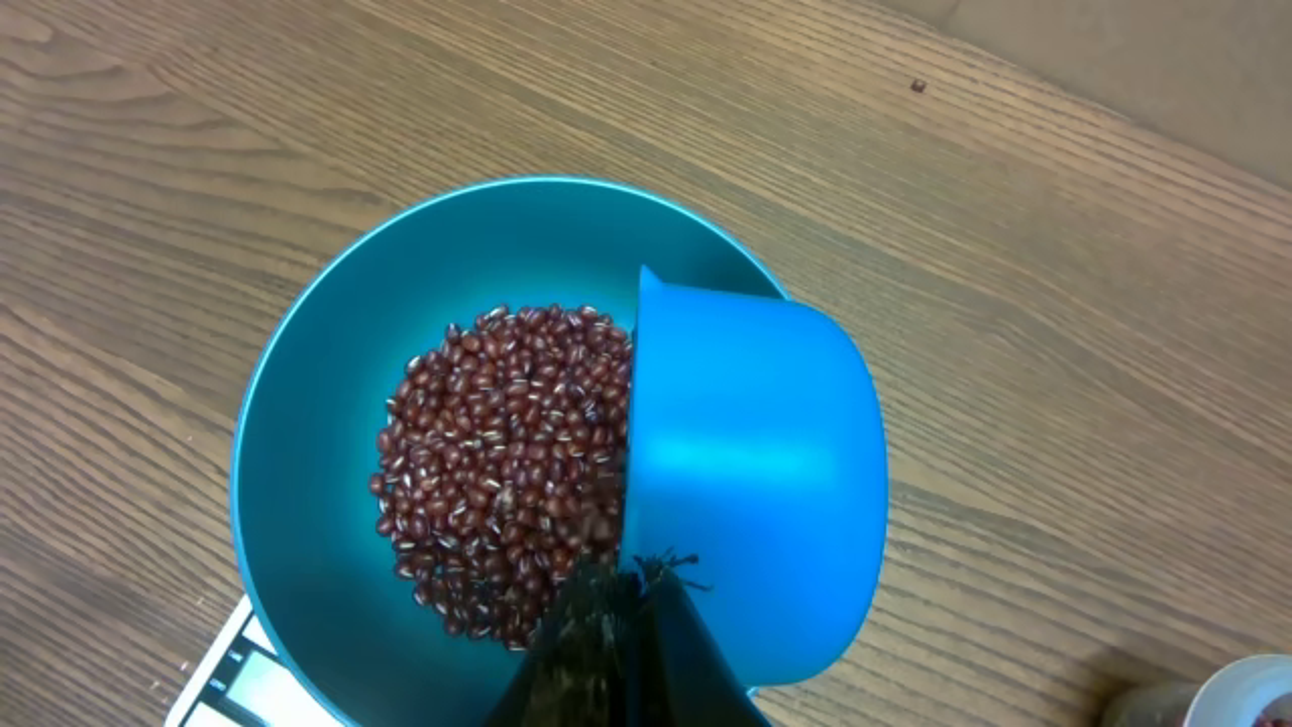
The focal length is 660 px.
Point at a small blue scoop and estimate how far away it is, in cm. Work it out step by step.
Location: (758, 485)
Edges: (630, 475), (886, 491)
Size in pixels = √((886 - 630)² + (491 - 475)²) = 256 px
Physical size ≈ 4.4 cm
Distance from the camera = focal length × physical size / size in pixels = 660 × 4.4 / 256 = 11.3 cm
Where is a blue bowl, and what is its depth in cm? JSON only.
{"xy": [283, 404], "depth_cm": 18.5}
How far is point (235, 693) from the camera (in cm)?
22.6
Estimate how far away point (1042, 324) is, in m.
0.323
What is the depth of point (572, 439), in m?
0.222
